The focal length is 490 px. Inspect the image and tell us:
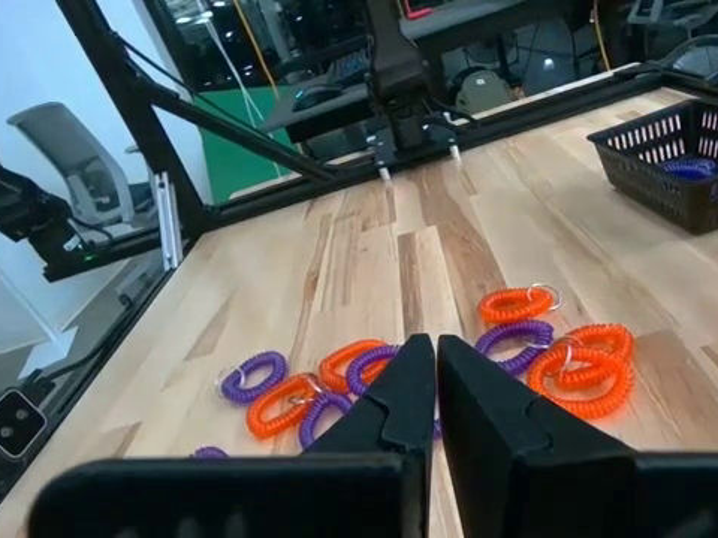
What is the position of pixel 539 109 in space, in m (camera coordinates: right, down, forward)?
(0.273, -0.241, 0.715)

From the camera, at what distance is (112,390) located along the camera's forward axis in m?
0.456

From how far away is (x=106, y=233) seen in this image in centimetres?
82.2

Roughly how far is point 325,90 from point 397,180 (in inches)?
24.72

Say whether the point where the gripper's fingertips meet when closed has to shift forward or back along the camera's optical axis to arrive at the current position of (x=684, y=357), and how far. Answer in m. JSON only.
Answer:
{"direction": "forward", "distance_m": 0.155}

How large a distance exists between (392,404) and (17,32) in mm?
3448

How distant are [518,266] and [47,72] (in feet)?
10.673

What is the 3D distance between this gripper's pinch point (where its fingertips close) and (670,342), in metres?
0.238

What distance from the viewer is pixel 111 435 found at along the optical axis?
39.6 cm

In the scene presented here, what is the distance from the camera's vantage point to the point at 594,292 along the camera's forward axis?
0.338 meters

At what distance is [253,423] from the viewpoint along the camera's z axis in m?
0.340

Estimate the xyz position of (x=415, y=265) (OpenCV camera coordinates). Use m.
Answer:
(0.055, -0.004, 0.464)

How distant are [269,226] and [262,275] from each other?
161 mm

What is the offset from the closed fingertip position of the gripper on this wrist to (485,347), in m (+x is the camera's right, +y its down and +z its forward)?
(0.068, 0.034, 0.214)

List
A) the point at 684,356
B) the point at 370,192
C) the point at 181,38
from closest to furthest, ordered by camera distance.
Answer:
the point at 684,356 → the point at 370,192 → the point at 181,38

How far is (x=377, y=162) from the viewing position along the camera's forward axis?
721mm

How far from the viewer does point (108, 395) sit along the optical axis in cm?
45.4

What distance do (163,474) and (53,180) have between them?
326.6 cm

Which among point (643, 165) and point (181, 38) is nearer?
point (643, 165)

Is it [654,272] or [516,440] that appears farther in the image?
[654,272]

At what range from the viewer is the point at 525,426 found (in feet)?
0.205

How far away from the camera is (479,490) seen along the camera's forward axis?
2.82 inches

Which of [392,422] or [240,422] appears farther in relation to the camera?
[240,422]

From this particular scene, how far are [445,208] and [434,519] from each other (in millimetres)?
377

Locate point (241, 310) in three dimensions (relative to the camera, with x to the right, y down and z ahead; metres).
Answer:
(-0.120, 0.043, 0.510)

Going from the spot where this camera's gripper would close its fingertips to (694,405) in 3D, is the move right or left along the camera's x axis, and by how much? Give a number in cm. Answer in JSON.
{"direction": "right", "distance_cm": 15.6}

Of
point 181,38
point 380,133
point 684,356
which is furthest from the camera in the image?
point 181,38
